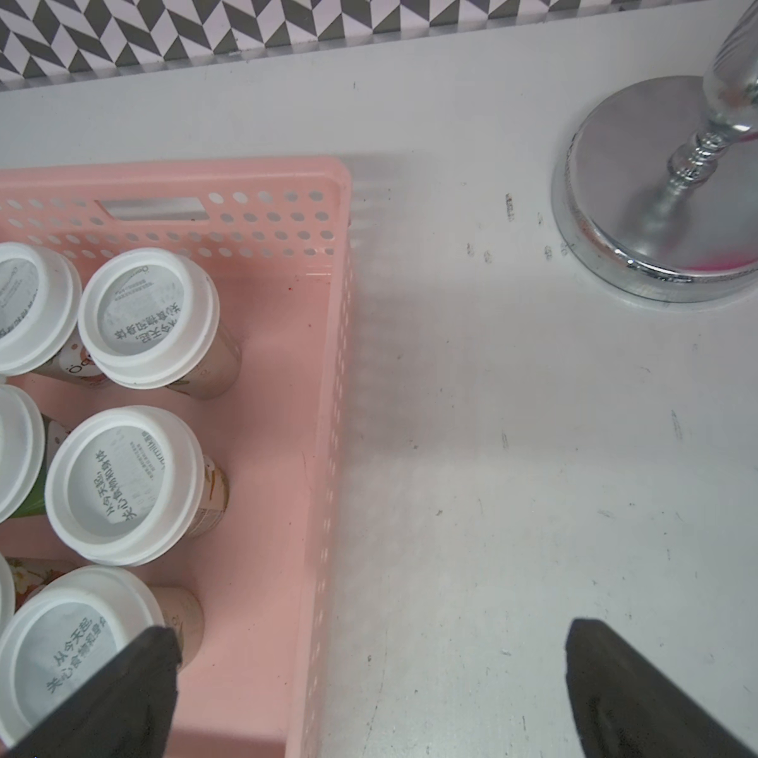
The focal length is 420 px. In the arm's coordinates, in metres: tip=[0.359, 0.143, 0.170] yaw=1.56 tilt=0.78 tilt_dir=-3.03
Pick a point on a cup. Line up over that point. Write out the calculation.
Cup: at (76, 657)
Where the gripper would land: (377, 580)
Offset right in the image ≈ -0.129 m
Offset up in the image ≈ -0.026 m
Image right, in the arm's axes = (cos(yaw), sin(yaw)) = (cos(1.56), sin(1.56)) = (0.011, 1.000)
Image up, in the arm's axes = (-sin(yaw), cos(yaw)) = (-1.000, 0.011)
Move = offset right * image right + offset up * image up = -0.129 * (0.011, 1.000) + (-0.026) * (-1.000, 0.011) = (0.025, -0.129) m
Goal = tip + move = (0.359, 0.143) + (0.025, -0.129) = (0.384, 0.014) m
Distance to move = sqrt(0.025^2 + (-0.129)^2) = 0.131 m
Lined up already (within 0.02 m)? 0.131 >= 0.02, so no
